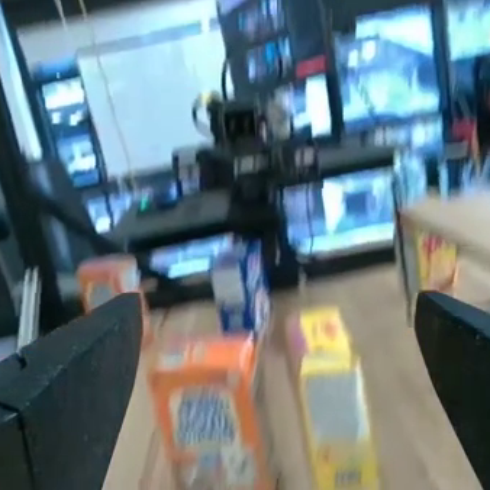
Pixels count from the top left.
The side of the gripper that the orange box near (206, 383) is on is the left.
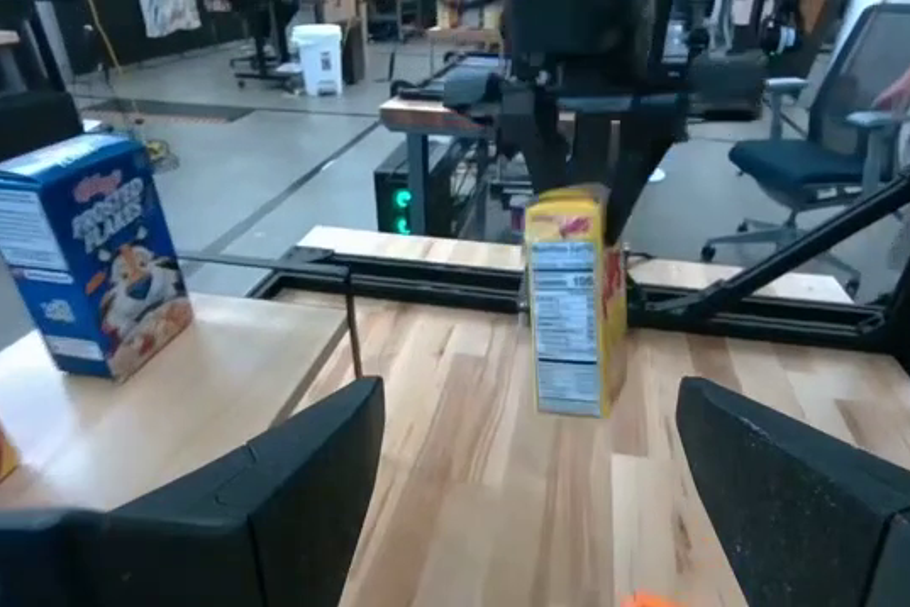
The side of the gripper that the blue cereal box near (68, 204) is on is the left.
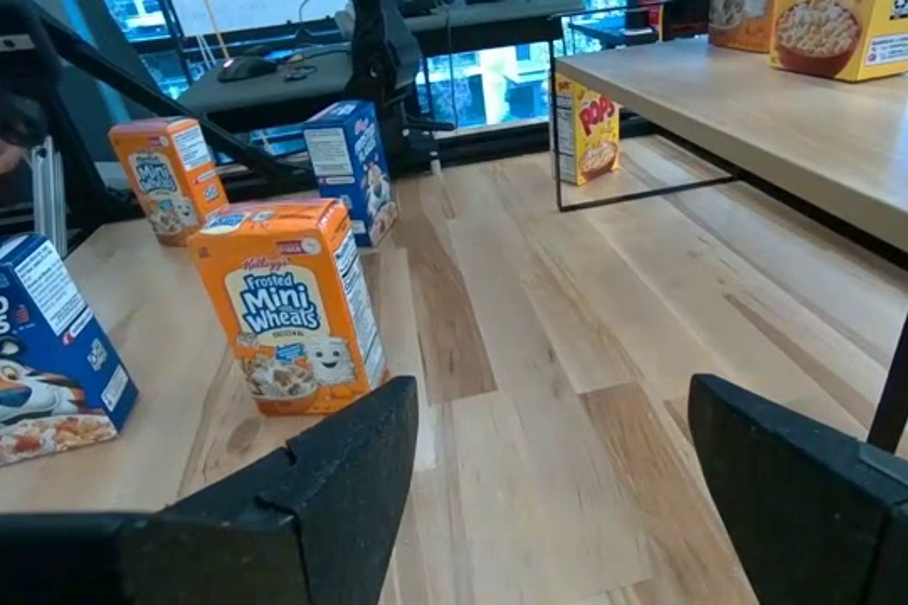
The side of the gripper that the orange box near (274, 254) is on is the left.
